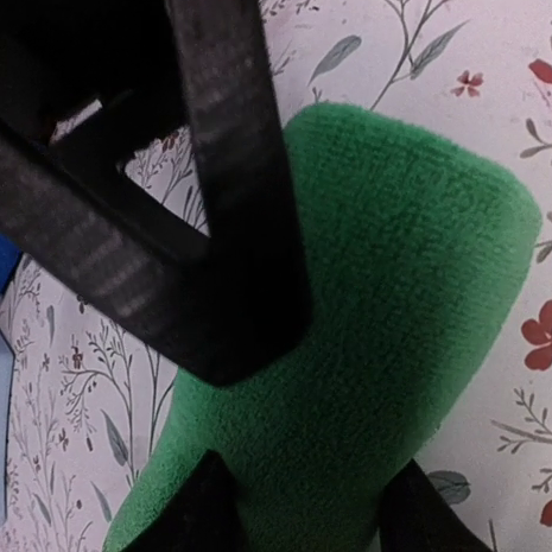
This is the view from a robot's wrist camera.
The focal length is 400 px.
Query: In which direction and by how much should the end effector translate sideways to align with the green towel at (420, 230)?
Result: right: 1.9 centimeters
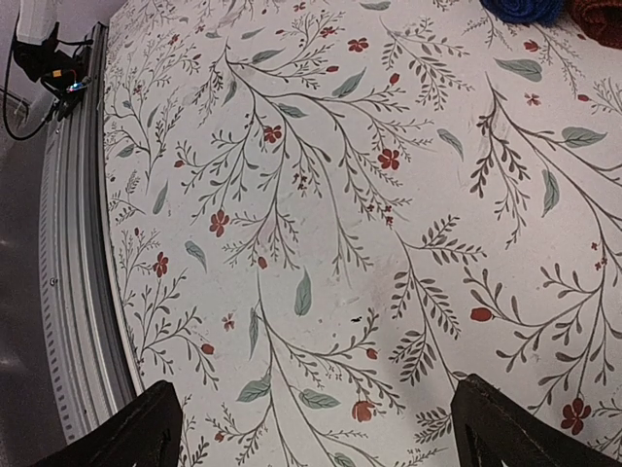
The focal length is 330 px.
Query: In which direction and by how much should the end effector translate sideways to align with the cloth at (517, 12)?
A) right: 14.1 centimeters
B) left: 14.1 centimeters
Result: A
